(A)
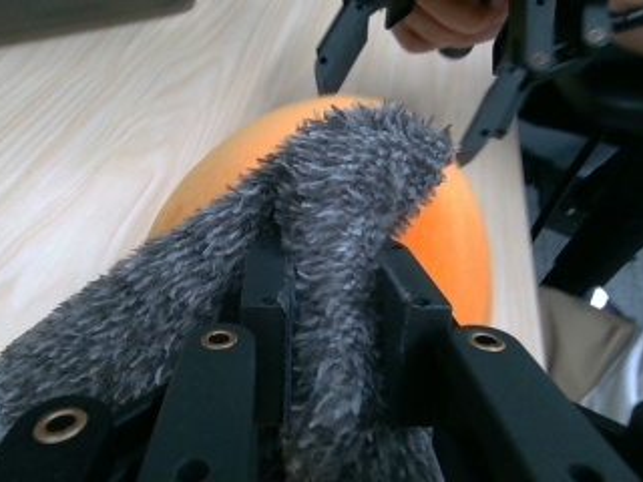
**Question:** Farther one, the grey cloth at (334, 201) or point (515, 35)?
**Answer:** point (515, 35)

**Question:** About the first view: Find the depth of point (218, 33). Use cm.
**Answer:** 33.1 centimetres

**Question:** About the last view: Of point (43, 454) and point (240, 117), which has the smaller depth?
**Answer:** point (43, 454)

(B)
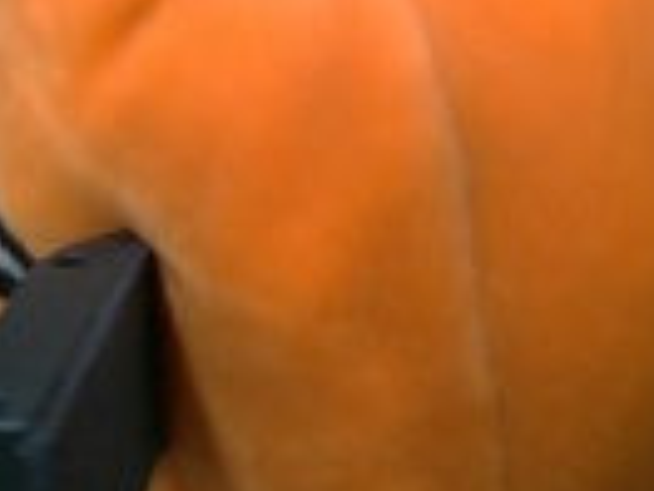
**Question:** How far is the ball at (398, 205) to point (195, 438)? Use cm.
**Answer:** 2.9 centimetres

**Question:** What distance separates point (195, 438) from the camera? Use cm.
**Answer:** 9.2 centimetres

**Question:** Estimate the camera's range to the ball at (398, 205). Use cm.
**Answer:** 7.8 centimetres

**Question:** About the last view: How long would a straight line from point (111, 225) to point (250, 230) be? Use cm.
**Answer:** 1.8 centimetres

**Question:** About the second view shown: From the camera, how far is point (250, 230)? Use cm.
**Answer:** 8.1 centimetres

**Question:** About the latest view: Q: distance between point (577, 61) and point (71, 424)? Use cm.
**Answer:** 4.4 centimetres

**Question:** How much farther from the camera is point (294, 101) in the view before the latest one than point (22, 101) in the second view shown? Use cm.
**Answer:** 20.9 centimetres

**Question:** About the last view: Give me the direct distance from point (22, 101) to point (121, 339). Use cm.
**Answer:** 2.8 centimetres

